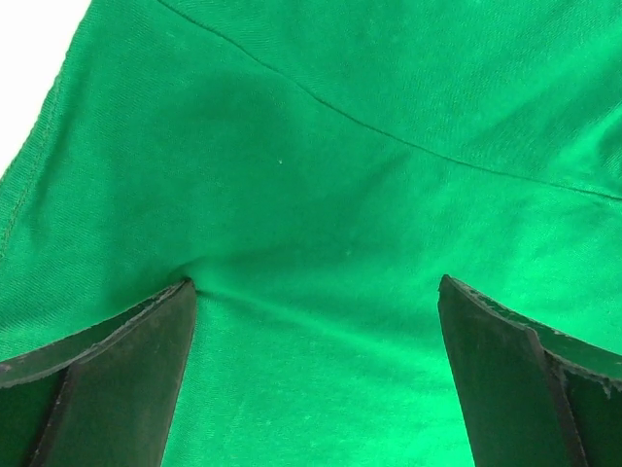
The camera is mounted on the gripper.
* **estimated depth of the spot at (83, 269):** 141 mm.
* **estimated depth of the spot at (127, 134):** 130 mm.
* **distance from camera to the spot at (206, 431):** 171 mm.
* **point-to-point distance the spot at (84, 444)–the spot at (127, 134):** 88 mm.
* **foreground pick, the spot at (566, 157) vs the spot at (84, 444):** The spot at (84, 444).
